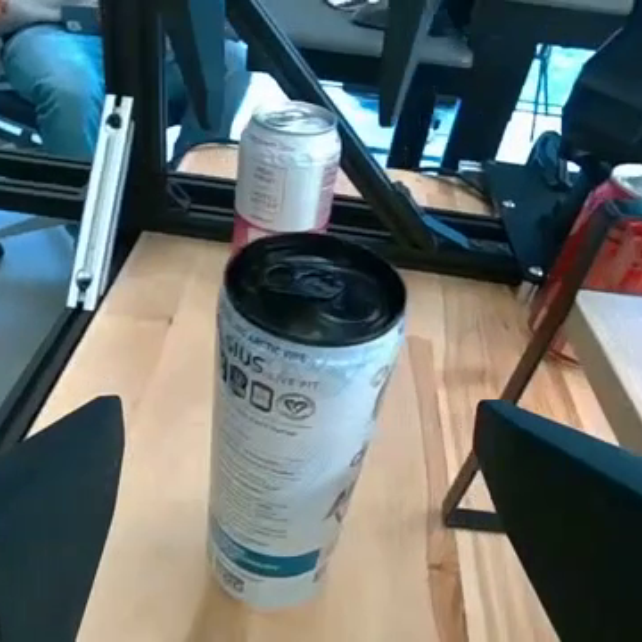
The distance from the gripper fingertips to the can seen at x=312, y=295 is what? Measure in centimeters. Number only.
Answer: 5.7
